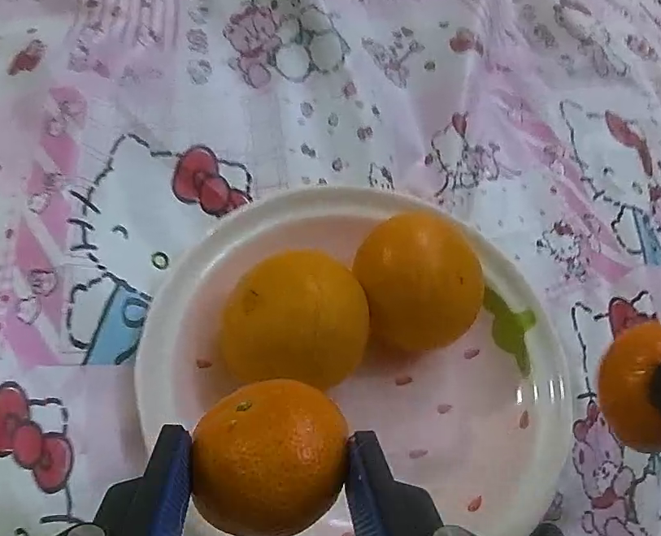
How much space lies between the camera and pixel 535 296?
24.6cm

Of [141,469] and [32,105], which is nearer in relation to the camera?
[141,469]

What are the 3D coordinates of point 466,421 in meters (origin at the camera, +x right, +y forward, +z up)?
(0.068, 0.230, -0.073)

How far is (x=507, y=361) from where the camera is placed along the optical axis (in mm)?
241

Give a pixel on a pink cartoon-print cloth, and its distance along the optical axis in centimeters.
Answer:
[345, 39], 31.0 centimeters

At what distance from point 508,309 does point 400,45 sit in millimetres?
219

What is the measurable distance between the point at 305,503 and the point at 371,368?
0.434ft

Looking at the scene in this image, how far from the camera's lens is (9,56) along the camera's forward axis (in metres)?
0.264

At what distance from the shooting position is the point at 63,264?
0.207m

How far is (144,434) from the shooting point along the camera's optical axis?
171 millimetres

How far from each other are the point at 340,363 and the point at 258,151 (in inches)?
5.54

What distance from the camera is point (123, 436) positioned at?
0.604 ft

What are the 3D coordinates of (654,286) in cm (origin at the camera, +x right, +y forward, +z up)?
(20.7, 27.1, -0.6)

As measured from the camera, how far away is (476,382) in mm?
240

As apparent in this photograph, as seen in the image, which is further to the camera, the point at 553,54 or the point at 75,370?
the point at 553,54

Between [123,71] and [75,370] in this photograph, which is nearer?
[75,370]

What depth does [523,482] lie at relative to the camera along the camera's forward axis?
200 mm

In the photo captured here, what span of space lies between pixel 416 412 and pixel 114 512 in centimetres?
17.2
